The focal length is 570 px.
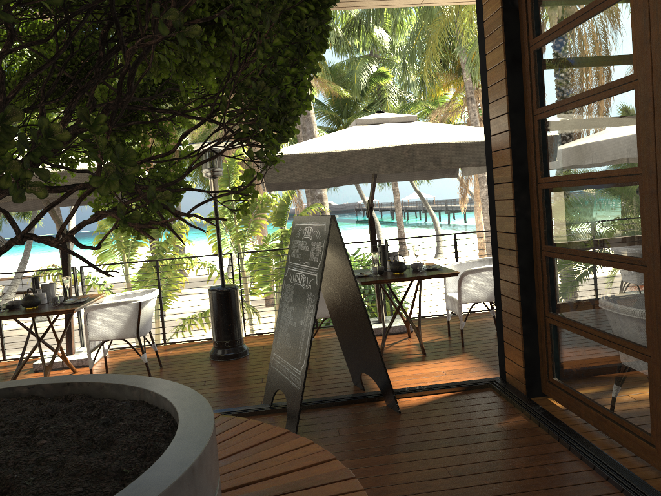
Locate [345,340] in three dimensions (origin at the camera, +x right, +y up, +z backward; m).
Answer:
(0.11, -0.79, -4.40)

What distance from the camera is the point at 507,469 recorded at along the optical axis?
119 inches

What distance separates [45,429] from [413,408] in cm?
270

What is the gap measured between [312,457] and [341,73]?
33728 mm

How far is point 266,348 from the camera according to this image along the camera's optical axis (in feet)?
19.8

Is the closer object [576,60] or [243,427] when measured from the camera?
[243,427]

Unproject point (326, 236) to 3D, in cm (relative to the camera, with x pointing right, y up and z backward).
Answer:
(-3, 0, -370)

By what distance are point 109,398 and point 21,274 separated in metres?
29.1

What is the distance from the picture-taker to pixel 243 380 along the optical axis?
4962 mm

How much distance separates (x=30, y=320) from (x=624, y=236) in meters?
23.4

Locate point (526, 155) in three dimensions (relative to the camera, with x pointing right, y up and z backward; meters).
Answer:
(1.34, 0.55, -3.91)

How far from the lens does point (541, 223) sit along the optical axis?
3821mm

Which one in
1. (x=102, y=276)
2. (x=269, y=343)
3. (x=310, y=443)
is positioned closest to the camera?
(x=310, y=443)

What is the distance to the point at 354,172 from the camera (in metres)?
4.41

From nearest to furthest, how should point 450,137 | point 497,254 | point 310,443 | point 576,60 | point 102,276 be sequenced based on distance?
point 310,443, point 576,60, point 497,254, point 450,137, point 102,276

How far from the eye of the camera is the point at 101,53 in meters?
1.53

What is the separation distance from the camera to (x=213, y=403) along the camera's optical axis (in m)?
4.42

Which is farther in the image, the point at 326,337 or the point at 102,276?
the point at 102,276

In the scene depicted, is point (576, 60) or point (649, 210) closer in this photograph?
point (649, 210)

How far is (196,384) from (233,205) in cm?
808

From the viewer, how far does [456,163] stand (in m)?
4.49

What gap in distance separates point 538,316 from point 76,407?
3.03 m

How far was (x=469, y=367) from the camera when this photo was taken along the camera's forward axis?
4.83 m
